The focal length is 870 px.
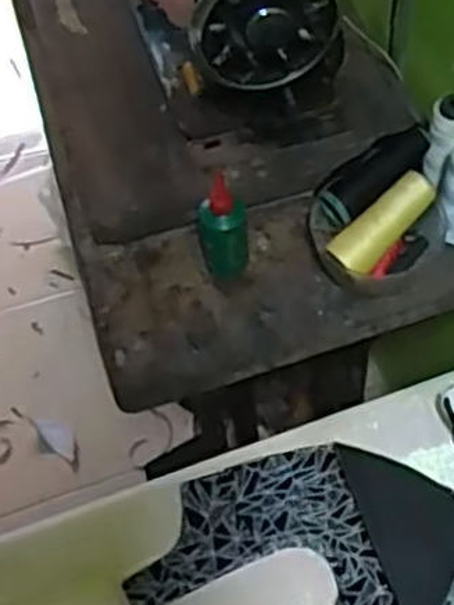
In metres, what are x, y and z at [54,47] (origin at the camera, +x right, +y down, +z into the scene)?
(-0.193, -0.288, 0.988)

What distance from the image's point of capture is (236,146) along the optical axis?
89.3 cm

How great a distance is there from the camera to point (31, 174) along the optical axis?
5.999 feet

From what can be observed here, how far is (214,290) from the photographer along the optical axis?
0.807 meters

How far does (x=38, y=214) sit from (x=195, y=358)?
1.080 m

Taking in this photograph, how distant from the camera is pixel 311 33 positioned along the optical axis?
784mm

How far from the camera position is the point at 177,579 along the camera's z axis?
65.3cm

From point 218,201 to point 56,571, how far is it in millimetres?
312

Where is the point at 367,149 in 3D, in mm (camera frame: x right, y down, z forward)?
(142, -156, 866)

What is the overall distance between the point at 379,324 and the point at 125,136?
32.8 centimetres

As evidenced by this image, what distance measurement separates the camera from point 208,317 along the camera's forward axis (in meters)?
0.793

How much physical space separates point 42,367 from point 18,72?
2.773 feet

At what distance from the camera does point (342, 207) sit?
772 mm

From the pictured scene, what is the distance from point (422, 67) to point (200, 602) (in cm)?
59.3

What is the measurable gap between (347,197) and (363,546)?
30.4 cm

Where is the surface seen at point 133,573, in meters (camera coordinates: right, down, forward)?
(-0.064, 0.192, 0.664)

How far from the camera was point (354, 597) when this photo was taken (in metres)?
0.612

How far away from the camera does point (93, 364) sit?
1.641 m
